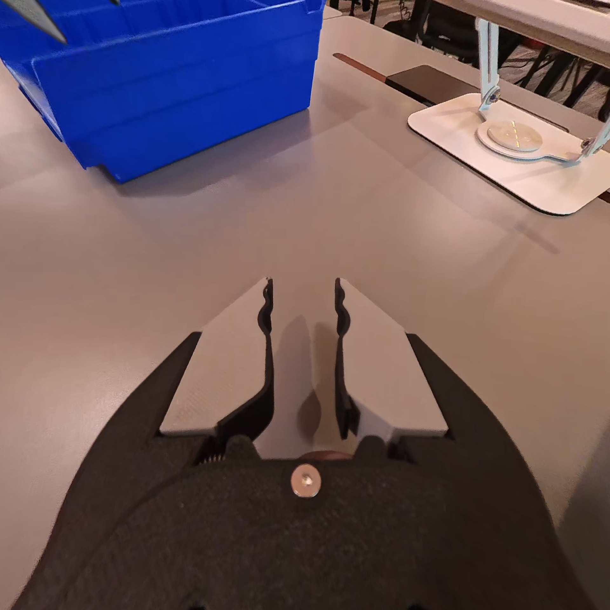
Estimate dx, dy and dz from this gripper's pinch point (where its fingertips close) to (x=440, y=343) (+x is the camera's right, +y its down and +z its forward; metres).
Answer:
(0.100, 0.043, 0.036)

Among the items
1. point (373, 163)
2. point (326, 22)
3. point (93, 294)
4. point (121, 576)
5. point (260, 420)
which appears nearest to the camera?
point (121, 576)

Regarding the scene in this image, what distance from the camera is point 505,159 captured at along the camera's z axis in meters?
0.30

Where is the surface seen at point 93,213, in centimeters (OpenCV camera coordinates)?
(-20.1, -8.6, 24.3)

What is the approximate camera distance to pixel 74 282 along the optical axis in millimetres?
205

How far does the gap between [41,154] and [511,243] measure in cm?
50.2

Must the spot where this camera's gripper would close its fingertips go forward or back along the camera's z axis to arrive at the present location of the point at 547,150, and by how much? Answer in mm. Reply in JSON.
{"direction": "forward", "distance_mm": 152}

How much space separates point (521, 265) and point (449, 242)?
6.3 cm

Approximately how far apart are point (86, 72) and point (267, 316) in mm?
244

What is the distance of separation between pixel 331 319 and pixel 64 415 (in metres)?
0.18

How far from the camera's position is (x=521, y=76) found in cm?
218.0

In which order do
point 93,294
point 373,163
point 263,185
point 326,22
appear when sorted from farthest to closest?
point 326,22 → point 373,163 → point 263,185 → point 93,294

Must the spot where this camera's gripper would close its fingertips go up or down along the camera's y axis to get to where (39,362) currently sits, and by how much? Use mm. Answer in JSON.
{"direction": "down", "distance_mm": 53}

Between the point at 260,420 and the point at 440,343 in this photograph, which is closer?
the point at 260,420

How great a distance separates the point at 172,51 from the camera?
0.21m

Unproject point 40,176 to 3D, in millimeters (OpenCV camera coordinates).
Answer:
(-275, -134, 266)

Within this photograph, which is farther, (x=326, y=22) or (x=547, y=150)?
(x=326, y=22)

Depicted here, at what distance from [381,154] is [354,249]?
15.7 cm

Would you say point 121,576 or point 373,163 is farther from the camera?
point 373,163

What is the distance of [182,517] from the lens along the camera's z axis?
45 millimetres

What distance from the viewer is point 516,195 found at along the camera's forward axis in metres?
0.27

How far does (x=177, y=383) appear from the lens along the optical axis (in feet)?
0.24

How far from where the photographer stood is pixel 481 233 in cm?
24.6

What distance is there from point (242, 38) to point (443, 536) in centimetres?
35.7

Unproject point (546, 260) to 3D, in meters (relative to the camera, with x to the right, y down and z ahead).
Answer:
(0.218, -0.040, 0.231)

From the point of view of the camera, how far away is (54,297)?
198 mm

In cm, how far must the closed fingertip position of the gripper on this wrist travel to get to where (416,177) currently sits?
22.3
